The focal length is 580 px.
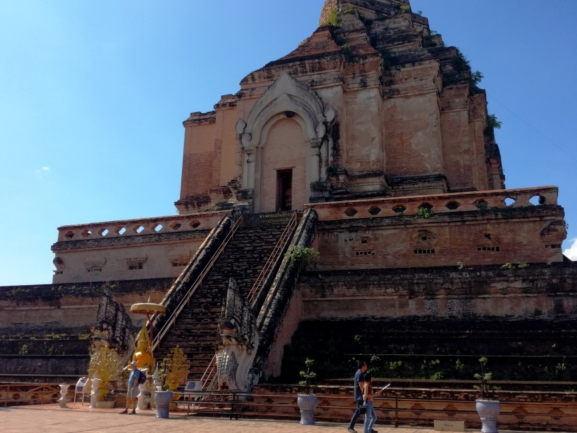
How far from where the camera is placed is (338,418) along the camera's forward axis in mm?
10458

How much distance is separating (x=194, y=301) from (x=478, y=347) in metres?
7.58

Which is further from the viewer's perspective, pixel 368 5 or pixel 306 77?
pixel 368 5

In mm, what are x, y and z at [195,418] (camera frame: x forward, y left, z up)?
(10969, 1747, -3791)

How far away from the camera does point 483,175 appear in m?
24.3

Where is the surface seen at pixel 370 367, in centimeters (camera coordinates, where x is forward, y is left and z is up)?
(1264, -179, -329)

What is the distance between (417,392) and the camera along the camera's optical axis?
10440 millimetres

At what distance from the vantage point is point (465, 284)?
1441 centimetres

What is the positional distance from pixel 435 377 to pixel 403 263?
16.9 feet

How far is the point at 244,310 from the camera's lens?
492 inches

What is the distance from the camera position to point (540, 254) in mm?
15221

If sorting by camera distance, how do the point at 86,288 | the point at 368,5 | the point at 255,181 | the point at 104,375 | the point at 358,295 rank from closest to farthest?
the point at 104,375 < the point at 358,295 < the point at 86,288 < the point at 255,181 < the point at 368,5

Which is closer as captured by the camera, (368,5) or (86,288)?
(86,288)

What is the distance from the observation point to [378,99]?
2245cm

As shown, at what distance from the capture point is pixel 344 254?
57.2ft

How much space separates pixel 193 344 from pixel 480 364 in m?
6.72

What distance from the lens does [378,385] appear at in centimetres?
1143

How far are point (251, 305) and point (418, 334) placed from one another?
13.6 ft

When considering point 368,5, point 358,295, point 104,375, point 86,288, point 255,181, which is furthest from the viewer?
point 368,5

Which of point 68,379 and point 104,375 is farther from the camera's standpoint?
point 68,379

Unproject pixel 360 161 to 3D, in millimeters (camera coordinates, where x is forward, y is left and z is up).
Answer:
(21809, -2720, 2090)

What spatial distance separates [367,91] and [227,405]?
48.9 feet

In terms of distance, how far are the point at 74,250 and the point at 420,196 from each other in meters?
12.5
